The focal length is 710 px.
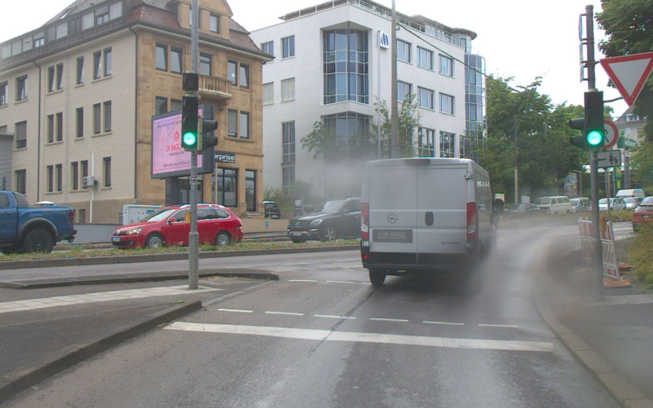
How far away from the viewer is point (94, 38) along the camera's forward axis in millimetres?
42910

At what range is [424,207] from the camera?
11.8m

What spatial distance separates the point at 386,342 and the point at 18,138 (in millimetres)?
48861

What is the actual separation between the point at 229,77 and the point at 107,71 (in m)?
9.54

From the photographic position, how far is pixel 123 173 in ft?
136

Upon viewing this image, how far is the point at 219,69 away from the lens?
149 ft

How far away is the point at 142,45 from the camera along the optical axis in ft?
134

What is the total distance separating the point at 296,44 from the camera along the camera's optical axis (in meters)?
58.4

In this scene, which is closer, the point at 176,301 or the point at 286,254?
the point at 176,301

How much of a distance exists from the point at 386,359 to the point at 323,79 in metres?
51.4

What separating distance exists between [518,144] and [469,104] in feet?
32.7

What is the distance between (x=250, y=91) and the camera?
4748 centimetres

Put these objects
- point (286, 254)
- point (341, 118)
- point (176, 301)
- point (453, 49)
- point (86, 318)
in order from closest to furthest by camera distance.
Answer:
point (86, 318), point (176, 301), point (286, 254), point (341, 118), point (453, 49)

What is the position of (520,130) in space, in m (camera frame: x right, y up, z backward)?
(20.65, 7.49, -76.20)

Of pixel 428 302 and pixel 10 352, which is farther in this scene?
pixel 428 302

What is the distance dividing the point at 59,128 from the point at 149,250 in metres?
31.1

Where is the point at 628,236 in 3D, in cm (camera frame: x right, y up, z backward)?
(619, -64, -1483)

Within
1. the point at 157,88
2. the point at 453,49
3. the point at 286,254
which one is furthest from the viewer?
the point at 453,49

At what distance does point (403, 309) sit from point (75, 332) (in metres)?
4.60

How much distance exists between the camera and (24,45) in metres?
50.1

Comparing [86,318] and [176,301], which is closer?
[86,318]

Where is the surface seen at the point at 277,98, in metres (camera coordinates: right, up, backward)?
(-4.10, 8.52, -59.58)

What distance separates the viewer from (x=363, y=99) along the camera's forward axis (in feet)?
188
